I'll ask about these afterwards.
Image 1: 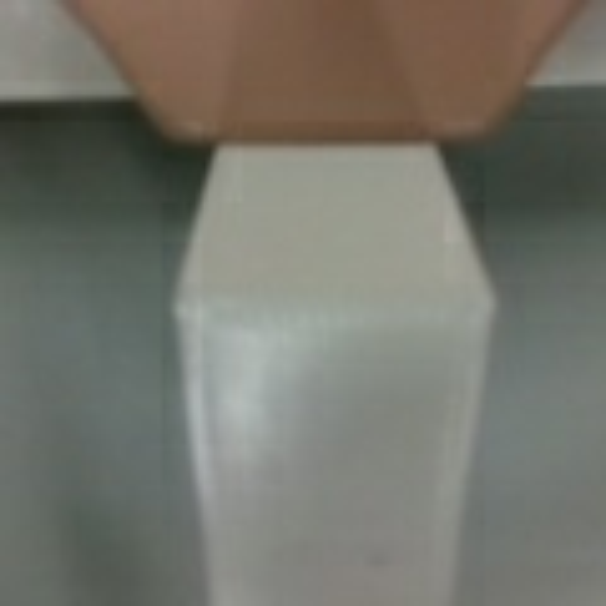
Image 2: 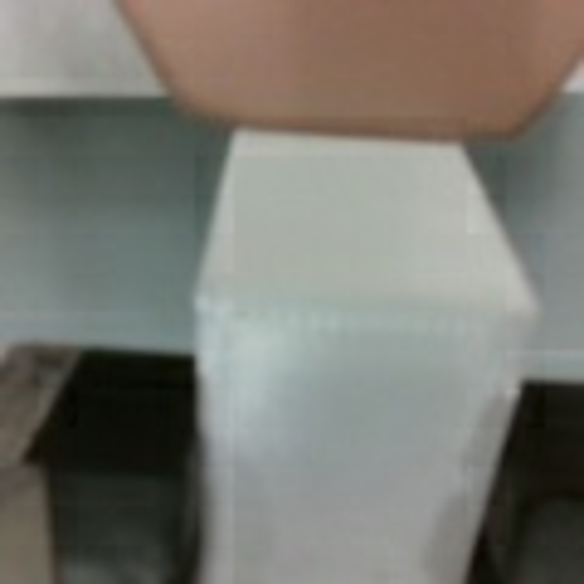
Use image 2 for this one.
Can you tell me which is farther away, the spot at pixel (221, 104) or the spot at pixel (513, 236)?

The spot at pixel (513, 236)

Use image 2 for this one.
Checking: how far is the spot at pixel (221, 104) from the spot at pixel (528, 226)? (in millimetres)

~98mm

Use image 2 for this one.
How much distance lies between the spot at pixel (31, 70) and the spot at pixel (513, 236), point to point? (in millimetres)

~96mm

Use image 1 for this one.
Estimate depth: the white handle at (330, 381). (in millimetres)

~48mm

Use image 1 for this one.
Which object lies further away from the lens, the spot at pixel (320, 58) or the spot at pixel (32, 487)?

The spot at pixel (32, 487)

